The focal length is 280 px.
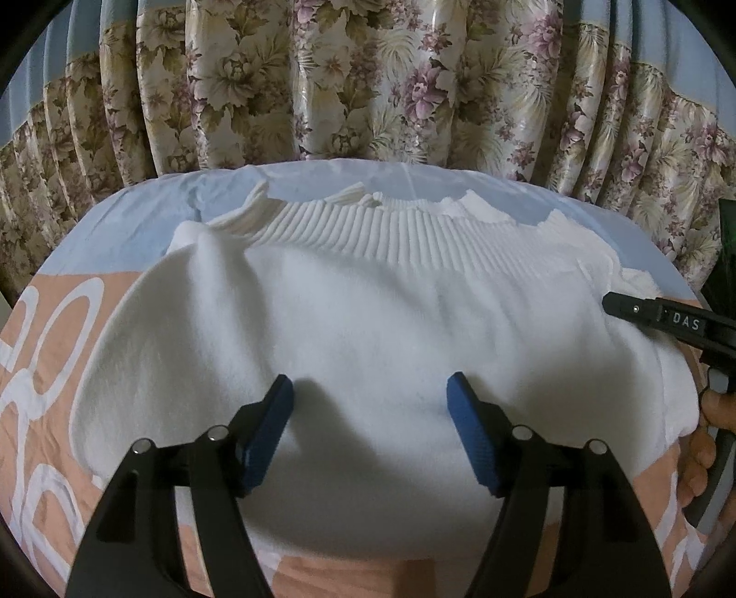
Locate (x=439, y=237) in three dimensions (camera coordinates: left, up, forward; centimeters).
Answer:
(-5.9, 5.4, 22.5)

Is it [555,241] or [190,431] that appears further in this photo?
[555,241]

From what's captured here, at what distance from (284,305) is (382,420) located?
0.260 feet

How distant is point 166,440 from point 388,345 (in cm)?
11.2

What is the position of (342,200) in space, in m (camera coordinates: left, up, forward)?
(0.025, 0.099, 0.263)

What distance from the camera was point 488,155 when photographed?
1.730ft

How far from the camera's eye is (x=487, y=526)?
0.269 ft

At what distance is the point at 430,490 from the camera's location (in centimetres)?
9.3

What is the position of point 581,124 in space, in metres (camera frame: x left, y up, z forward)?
(-0.450, 0.374, 0.378)

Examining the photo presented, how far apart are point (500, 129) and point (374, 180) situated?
0.380 meters

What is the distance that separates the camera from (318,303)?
0.493ft

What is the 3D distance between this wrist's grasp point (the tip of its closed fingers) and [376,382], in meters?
0.008

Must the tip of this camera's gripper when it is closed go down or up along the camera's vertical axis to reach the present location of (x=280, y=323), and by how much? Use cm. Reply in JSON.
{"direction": "up", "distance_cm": 2.4}

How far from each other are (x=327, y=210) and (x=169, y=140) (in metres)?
0.558

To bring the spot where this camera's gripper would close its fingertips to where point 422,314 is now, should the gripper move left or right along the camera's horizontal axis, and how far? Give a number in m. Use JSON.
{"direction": "right", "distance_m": 0.029}

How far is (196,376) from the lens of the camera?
110 millimetres

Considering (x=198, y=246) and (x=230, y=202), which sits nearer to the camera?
(x=198, y=246)

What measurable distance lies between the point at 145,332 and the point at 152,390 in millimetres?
30

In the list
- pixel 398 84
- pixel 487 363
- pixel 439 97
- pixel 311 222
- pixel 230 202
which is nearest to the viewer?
pixel 487 363

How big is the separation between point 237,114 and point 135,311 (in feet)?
1.768

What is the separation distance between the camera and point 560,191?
504 millimetres

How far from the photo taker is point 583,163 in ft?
1.540

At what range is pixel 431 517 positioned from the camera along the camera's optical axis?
0.282 feet

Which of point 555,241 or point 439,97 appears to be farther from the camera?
point 439,97

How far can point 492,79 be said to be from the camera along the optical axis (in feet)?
1.357

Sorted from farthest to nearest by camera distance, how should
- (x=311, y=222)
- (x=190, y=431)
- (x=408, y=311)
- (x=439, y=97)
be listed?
(x=439, y=97) > (x=311, y=222) > (x=408, y=311) > (x=190, y=431)

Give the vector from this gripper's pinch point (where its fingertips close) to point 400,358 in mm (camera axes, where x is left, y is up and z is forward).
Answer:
(-15, 8, 1)
